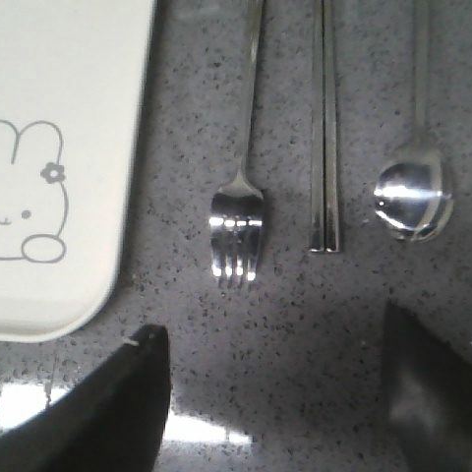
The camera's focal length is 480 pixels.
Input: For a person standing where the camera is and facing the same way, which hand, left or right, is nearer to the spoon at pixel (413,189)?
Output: right
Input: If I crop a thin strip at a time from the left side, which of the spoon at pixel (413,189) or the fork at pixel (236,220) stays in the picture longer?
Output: the spoon
